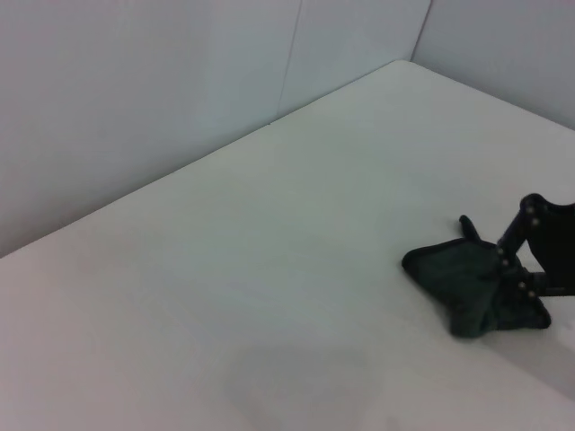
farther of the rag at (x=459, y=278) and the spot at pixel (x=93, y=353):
The rag at (x=459, y=278)
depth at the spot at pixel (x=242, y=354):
0.389 m
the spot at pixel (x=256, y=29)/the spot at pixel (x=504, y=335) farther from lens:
The spot at pixel (x=256, y=29)
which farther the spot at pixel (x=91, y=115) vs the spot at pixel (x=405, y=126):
The spot at pixel (x=405, y=126)
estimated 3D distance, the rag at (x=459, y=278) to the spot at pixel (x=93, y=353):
0.301 m
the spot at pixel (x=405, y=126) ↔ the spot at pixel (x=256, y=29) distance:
0.274 m
